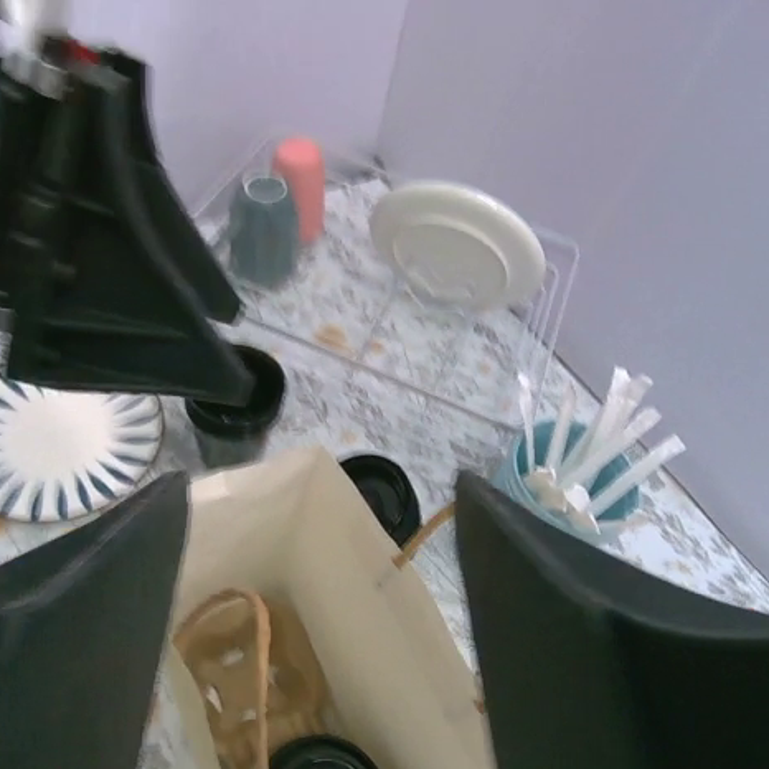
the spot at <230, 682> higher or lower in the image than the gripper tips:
lower
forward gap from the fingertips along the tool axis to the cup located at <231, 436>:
25.4cm
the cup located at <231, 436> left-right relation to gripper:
left
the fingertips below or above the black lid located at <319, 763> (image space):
above
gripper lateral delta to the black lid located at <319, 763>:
left by 0.3cm
